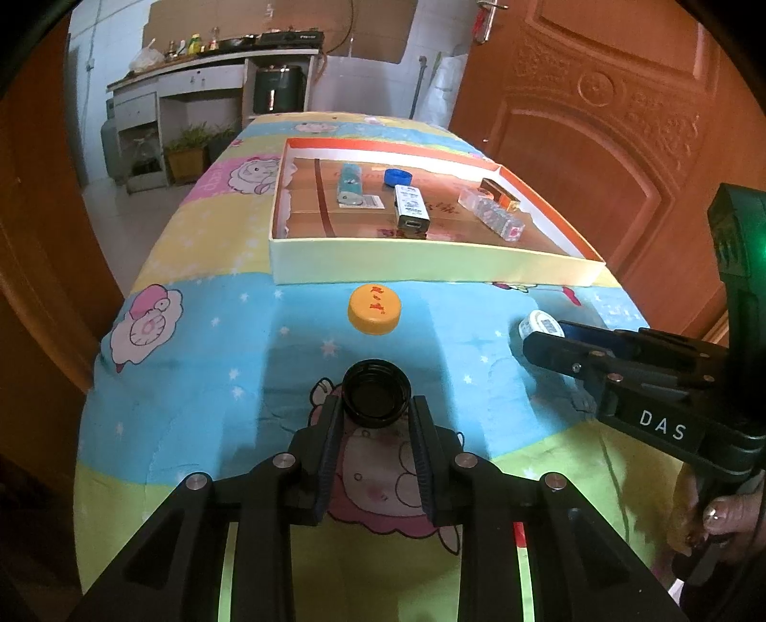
> How wide is the orange cap located at (373, 305) where the fingers would close on it? Give it in centimetres. Digits only.
3
> For this image, determine the depth of the orange cap located at (373, 305). Give it in centimetres. Digits only.
16
> Distance, the orange cap located at (373, 305) to the blue cap located at (395, 175)? Give it in centimetres. Digits only.
19
